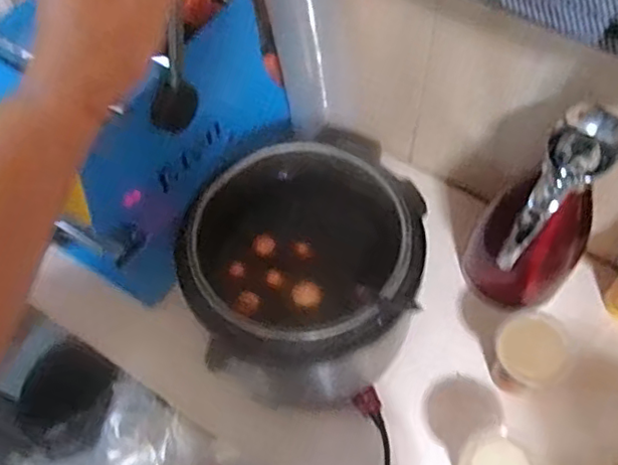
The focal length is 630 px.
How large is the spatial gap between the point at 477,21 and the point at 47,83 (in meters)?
0.555

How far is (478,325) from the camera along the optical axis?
85.3cm

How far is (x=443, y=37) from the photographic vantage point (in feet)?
2.535

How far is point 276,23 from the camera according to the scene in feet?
2.596

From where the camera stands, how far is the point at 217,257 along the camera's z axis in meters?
0.754

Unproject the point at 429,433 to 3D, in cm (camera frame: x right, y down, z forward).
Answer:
(15.4, 25.8, 78.9)

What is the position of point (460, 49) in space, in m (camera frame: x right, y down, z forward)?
(0.183, -0.218, 0.775)

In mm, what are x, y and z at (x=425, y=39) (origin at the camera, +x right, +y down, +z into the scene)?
(142, -233, 785)

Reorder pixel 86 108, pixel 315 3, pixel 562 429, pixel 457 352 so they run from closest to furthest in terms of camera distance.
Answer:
pixel 86 108 → pixel 315 3 → pixel 562 429 → pixel 457 352

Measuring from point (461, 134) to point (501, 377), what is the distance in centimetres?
33.5

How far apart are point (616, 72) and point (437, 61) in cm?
20.9

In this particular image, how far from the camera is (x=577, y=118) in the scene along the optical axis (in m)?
0.663

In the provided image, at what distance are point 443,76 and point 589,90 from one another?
0.181m

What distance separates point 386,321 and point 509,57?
0.349 meters

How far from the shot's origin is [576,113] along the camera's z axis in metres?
0.662

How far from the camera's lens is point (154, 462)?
95.1 cm

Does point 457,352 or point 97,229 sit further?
point 457,352

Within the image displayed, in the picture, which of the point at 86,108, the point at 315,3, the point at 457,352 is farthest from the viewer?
the point at 457,352

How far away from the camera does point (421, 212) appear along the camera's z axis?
708 millimetres

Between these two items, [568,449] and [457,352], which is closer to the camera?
[568,449]

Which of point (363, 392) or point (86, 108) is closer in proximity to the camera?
point (86, 108)

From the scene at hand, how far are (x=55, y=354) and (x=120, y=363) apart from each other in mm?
466

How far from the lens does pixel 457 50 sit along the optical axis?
2.552 feet
